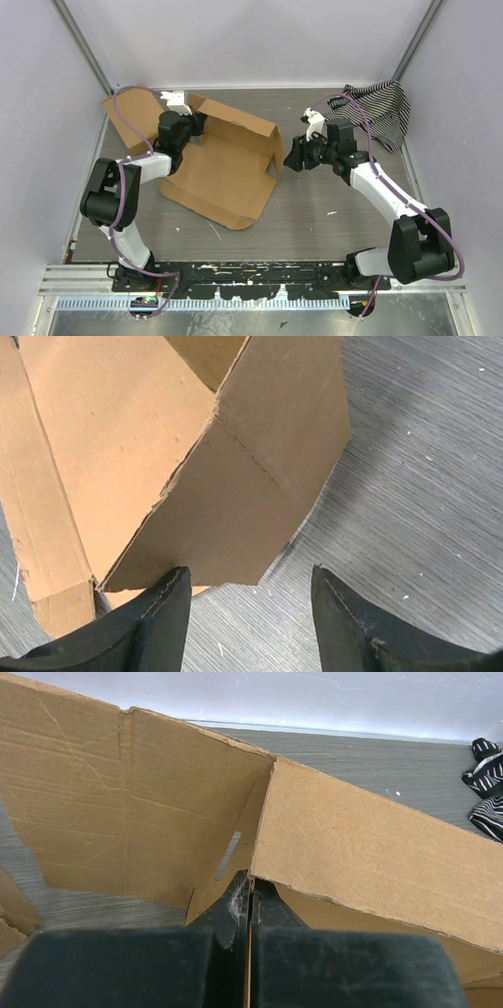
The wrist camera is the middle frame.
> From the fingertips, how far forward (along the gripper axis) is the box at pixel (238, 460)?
about 1.0 inches
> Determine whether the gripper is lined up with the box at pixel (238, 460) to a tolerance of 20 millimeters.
no
